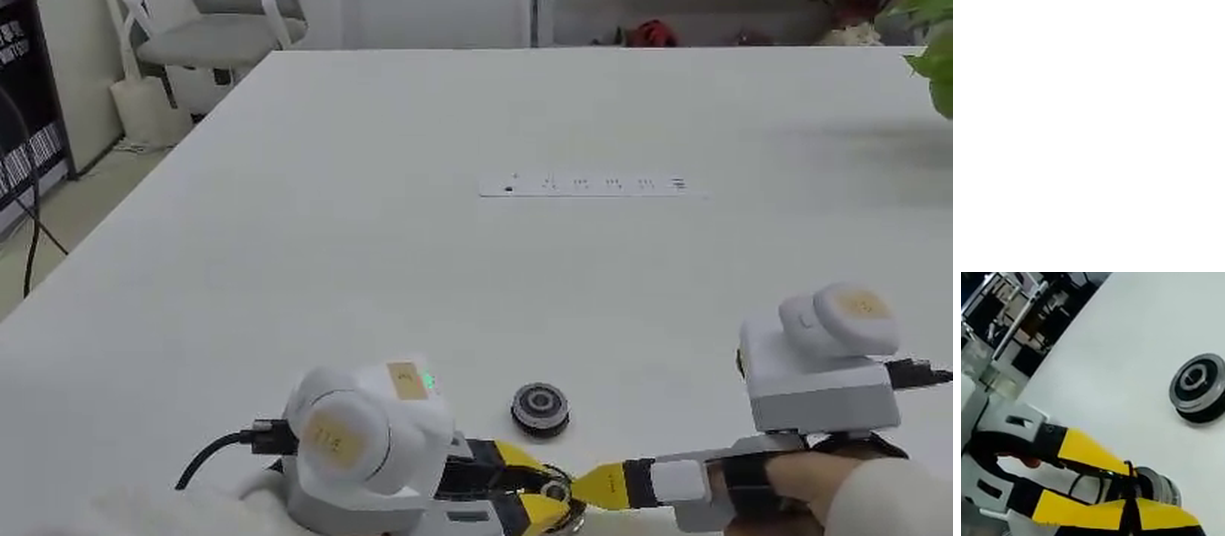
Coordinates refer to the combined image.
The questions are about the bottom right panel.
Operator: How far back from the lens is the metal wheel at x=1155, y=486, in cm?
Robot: 12.6
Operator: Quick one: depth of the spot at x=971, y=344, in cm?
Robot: 485.9
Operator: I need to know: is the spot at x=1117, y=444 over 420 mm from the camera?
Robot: No.
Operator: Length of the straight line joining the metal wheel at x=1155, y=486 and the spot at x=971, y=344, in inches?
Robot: 217.2
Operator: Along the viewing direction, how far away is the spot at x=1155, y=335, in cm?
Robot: 25.5
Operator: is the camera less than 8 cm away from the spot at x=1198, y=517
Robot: No.
